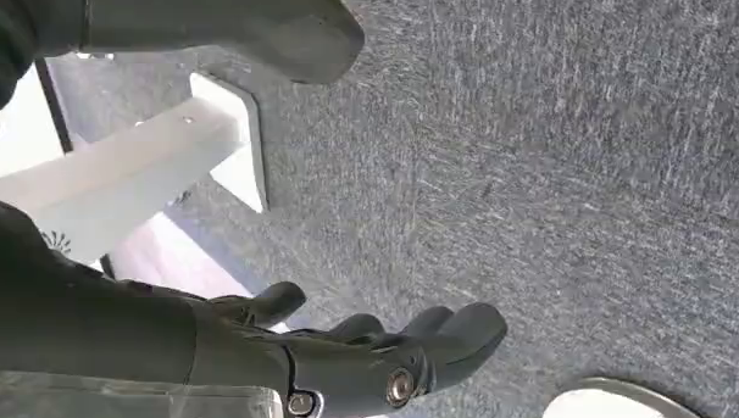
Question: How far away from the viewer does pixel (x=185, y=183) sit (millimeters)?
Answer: 1197

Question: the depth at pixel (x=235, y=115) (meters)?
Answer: 1.189

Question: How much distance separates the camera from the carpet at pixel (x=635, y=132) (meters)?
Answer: 0.578

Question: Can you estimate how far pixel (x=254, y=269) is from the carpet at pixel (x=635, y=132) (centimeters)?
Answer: 110.5

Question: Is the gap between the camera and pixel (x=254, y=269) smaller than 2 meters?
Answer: Yep.

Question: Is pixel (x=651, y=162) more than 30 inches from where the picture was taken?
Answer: Nope.

